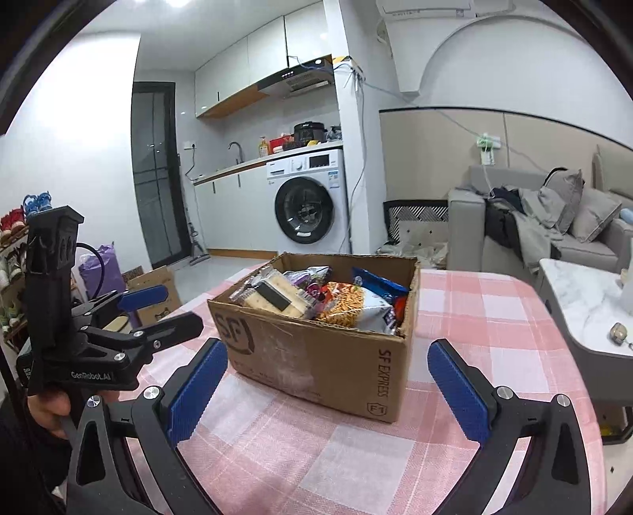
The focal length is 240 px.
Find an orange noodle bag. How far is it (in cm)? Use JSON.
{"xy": [346, 303], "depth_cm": 23.1}
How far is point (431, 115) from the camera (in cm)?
167.3
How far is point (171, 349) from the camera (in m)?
0.344
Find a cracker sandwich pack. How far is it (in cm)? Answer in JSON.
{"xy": [276, 298], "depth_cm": 28.0}
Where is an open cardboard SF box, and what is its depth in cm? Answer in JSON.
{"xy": [316, 356], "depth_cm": 20.3}
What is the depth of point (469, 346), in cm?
29.6
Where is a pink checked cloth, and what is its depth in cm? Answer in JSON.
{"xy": [356, 455], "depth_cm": 18.0}
